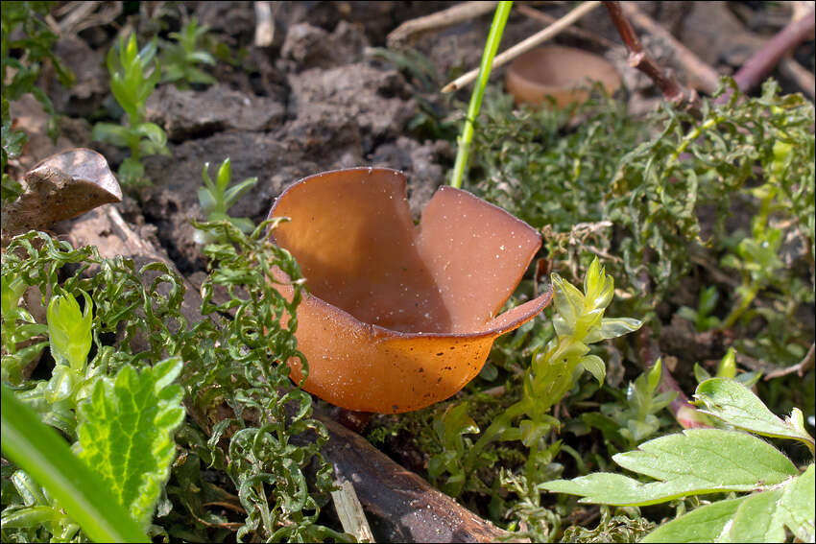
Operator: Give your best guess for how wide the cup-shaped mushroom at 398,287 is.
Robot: Approximately 2.9 centimeters
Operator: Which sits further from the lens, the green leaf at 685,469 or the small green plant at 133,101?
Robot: The small green plant
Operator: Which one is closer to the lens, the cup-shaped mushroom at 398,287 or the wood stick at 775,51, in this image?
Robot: The cup-shaped mushroom
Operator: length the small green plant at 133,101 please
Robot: Approximately 2.0 centimeters
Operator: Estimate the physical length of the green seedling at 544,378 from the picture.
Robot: Approximately 2.7 centimeters
